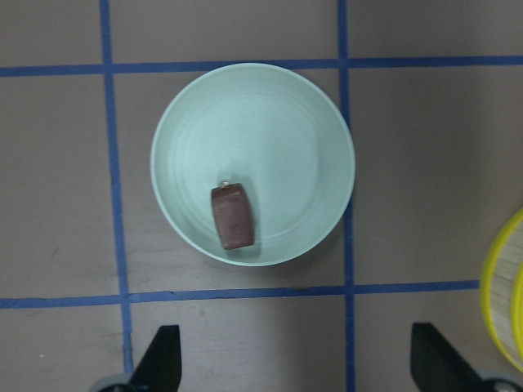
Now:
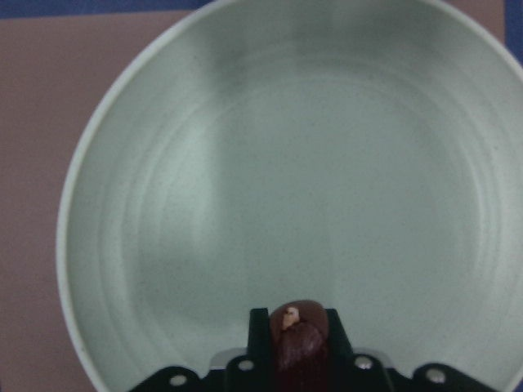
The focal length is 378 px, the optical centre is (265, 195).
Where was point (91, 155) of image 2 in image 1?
[165, 122]
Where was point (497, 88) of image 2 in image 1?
[323, 106]
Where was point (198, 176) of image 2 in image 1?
[204, 135]
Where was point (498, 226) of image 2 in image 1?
[329, 166]
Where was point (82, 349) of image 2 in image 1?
[156, 190]
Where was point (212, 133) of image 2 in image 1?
[210, 118]
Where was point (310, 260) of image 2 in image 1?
[247, 173]
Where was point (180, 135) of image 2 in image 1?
[197, 118]
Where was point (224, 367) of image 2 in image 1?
on the gripper
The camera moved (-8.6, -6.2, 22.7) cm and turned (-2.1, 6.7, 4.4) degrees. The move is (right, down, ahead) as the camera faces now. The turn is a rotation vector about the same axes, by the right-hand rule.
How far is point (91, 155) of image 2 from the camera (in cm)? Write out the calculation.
Match in image 1: (165, 122)
Lens distortion: small
Without the rotation = (165, 122) rotated by (2.1, -6.7, -4.4) degrees = (109, 114)
Parallax in y = 114 − 155 = -41 px
Pixels from centre = 114 − 195 = -81 px
Depth = (focal length × move down − pixels from centre × move ahead) / parallax = (378 × (-6.2) − (-81) × 22.7) / (-41) = (-2343.6 − (-1838.7)) / (-41) = -504.9 / (-41) = 12.3 cm
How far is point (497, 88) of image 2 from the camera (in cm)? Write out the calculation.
Match in image 1: (323, 106)
Lens distortion: small
Without the rotation = (323, 106) rotated by (2.1, -6.7, -4.4) degrees = (271, 90)
Parallax in x = 271 − 497 = -226 px
Pixels from centre = 271 − 265 = 6 px
Depth = (focal length × move right − pixels from centre × move ahead) / parallax = (378 × (-8.6) − 6 × 22.7) / (-226) = (-3250.8 − 136.2) / (-226) = -3387 / (-226) = 15.0 cm
